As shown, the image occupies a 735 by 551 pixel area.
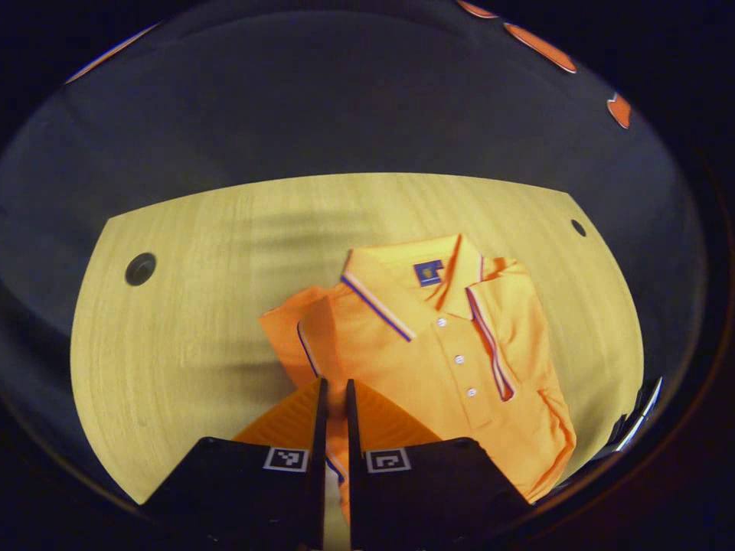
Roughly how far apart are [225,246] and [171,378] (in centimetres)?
20.7

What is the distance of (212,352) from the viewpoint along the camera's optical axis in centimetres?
21.4

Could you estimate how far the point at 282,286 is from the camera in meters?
0.269

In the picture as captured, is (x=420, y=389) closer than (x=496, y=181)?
Yes

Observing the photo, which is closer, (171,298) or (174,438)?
(174,438)

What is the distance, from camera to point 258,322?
242 millimetres

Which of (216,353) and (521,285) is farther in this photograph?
(521,285)

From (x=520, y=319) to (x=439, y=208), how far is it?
227 millimetres

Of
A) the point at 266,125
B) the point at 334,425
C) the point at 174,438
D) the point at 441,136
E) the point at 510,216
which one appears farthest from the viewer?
the point at 510,216

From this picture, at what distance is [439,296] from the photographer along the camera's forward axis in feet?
0.926

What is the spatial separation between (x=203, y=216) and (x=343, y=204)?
0.726 ft

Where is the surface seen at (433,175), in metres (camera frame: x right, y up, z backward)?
(0.130, 0.212, -0.416)

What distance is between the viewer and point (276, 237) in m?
0.305

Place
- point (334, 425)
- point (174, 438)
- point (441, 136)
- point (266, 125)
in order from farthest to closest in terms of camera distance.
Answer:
point (441, 136), point (266, 125), point (174, 438), point (334, 425)

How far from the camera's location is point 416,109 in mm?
250

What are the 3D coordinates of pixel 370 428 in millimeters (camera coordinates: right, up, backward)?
(4, -80, -92)

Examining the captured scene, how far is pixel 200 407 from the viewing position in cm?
17.7

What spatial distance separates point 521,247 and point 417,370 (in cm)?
29.3

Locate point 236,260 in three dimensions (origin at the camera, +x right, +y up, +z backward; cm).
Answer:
(-16.6, 2.3, -27.9)

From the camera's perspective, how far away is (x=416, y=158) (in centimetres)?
34.9

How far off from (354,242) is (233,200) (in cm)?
20.9

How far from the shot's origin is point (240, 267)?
0.902 ft

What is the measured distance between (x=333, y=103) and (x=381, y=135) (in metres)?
0.089
